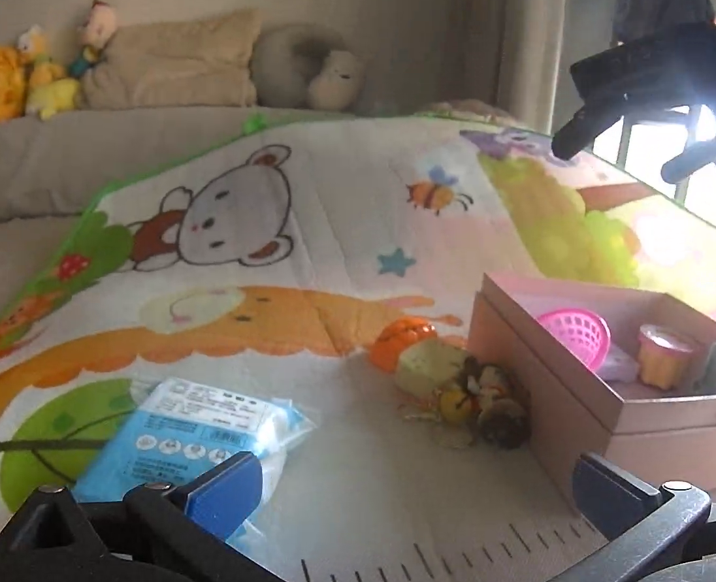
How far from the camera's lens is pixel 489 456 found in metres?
0.260

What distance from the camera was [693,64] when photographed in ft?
0.554

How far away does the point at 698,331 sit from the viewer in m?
0.349

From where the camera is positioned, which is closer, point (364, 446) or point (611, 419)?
point (611, 419)

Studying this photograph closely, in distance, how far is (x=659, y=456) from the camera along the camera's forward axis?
0.203 metres

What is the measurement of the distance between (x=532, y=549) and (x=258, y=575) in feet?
0.572

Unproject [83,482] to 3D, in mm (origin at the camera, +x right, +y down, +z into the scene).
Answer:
(-107, 69, 155)

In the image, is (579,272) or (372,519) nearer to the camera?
(372,519)

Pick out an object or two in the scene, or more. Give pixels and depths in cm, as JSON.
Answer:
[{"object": "pink box", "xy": [641, 421], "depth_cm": 19.4}, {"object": "blue packet", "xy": [185, 436], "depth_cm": 18.3}, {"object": "play mat", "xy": [347, 232], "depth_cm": 61.6}]

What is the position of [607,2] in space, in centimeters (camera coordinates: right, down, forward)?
(65.9, -83.2, 106.4)

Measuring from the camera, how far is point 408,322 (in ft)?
1.180

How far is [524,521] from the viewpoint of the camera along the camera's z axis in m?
0.209

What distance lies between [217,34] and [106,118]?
14.68 inches

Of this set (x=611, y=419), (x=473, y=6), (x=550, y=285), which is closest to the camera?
(x=611, y=419)

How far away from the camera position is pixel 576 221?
569 millimetres

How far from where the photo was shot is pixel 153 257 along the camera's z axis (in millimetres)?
643

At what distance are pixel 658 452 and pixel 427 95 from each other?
1357 millimetres

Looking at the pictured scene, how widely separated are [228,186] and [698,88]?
0.624m
